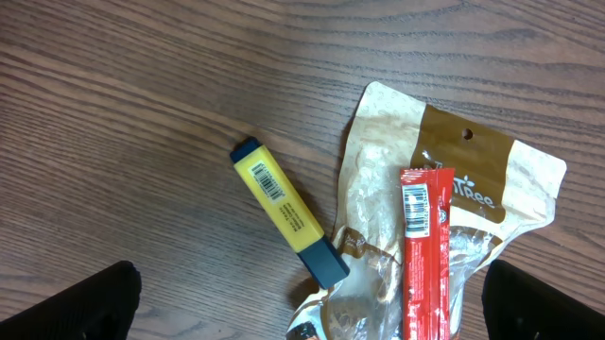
Could you work out the distance between the yellow highlighter seen at (257, 168) and the snack pouch seen at (406, 135)? Roughly is fine.
=> Approximately 0.10 m.
I need the length of the yellow highlighter. Roughly is fine.
=> 0.12 m.
What's the z-distance of the snack pouch seen at (406, 135) from the camera? Roughly is fine.
=> The depth is 0.20 m.
